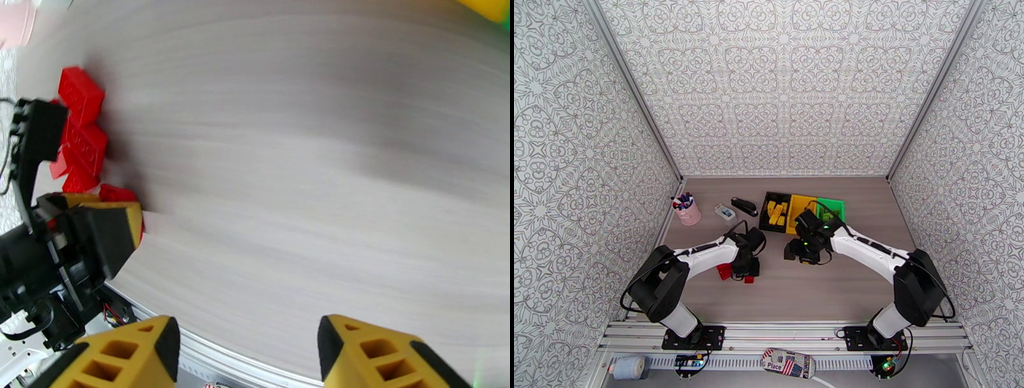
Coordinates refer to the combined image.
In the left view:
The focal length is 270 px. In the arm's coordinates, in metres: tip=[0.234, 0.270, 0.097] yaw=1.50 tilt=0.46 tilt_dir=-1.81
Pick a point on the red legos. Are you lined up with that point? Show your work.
Red legos: pixel (79, 127)
Spot straight below the gripper: (320, 227)
Gap right in the picture ≈ -0.211 m
Gap up in the picture ≈ 0.061 m
Picture right, in the arm's axes = (cos(yaw), sin(yaw)) = (cos(1.50), sin(1.50)) = (0.071, 0.997)
Picture up, in the arm's axes = (-sin(yaw), cos(yaw)) = (-0.997, 0.071)
Move = gap right · picture right + gap up · picture up = -0.211 · (0.071, 0.997) + 0.061 · (-0.997, 0.071) = (-0.076, -0.206) m
Target = tip + move = (0.234, 0.270) + (-0.076, -0.206) = (0.158, 0.064) m
Distance to move = √((-0.076)² + (-0.206)²) = 0.220 m
Lined up (within 0.02 m)? 0.220 ≥ 0.02, so no
